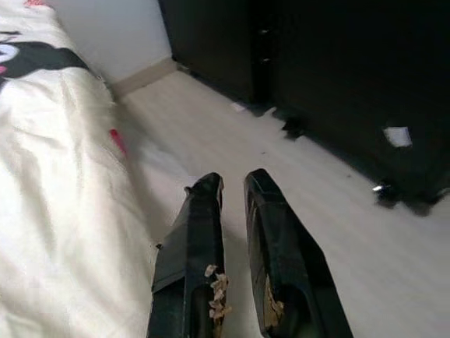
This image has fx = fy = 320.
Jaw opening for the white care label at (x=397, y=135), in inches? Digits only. 1.7
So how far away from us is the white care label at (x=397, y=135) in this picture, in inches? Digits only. 22.8
